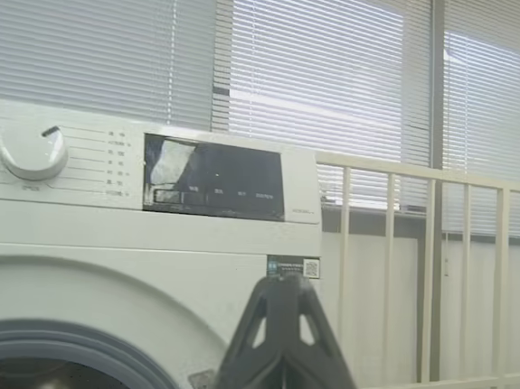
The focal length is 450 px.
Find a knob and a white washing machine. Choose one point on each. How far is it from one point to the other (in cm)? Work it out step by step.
Knob: at (35, 150), depth: about 38.3 cm
White washing machine: at (75, 234), depth: about 39.7 cm
Offset across the image: about 7.8 cm
Depth offset = 39.7 - 38.3 = 1.4 cm
Distance = sqrt(offset across the image^2 + depth offset^2) = sqrt(7.8^2 + 1.4^2) = 7.9 cm
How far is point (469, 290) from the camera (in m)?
1.53
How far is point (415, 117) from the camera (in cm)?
158.9
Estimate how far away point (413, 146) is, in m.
1.58
